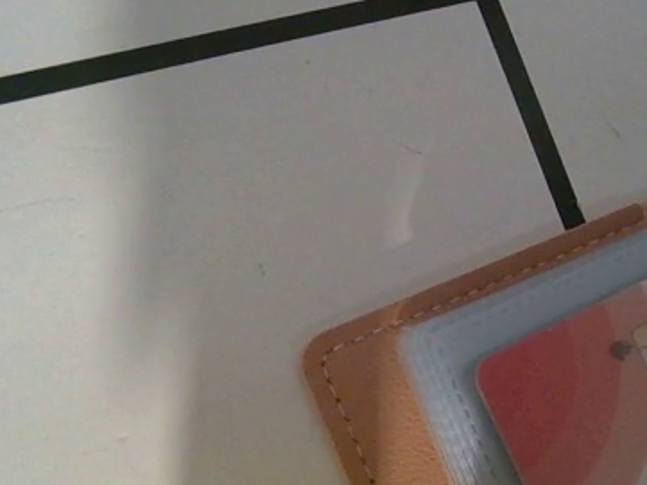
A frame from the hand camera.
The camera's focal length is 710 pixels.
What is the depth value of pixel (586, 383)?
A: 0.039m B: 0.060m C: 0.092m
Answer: C
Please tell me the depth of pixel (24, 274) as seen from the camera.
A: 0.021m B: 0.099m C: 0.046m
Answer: B
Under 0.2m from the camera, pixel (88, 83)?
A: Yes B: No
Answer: A
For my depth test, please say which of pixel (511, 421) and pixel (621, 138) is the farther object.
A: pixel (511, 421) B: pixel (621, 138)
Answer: B
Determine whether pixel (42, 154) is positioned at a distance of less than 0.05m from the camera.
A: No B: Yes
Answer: A
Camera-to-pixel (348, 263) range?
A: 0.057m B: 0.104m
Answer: B
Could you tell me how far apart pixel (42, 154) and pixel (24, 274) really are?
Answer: 0.017m
